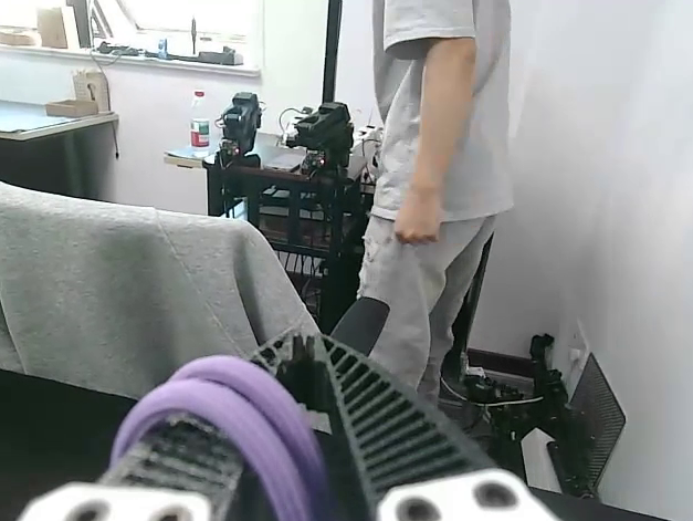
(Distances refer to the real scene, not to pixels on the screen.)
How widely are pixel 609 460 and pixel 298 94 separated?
167.6 cm

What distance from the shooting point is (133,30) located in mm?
2188

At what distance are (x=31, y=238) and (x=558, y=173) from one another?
146.4cm

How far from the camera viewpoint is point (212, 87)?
2181 mm

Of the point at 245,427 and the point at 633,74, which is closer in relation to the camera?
the point at 245,427

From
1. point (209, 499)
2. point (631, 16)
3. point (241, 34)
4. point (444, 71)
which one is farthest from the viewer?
point (241, 34)

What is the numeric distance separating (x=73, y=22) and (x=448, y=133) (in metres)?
2.14

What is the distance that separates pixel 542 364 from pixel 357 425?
1.73m

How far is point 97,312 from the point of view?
638 millimetres

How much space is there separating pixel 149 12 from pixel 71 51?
0.41 metres

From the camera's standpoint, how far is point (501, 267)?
5.787ft

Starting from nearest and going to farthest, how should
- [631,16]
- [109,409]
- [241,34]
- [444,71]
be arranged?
1. [109,409]
2. [444,71]
3. [631,16]
4. [241,34]

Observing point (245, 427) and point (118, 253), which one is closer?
point (245, 427)

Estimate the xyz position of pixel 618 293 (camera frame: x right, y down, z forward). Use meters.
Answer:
(0.685, 0.083, 1.276)

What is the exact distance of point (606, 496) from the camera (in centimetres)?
109.9

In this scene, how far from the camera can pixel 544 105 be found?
1.61 m

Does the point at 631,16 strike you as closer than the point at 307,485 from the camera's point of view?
No

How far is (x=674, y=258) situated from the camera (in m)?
1.03

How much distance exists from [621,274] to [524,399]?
0.48m

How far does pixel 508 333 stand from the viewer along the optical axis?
71.11 inches

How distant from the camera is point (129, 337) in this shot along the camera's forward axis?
665mm

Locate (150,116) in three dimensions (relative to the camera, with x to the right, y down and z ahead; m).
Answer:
(-0.898, -0.660, 2.286)

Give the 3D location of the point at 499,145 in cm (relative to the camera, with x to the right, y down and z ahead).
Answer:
(28.3, -21.3, 93.1)
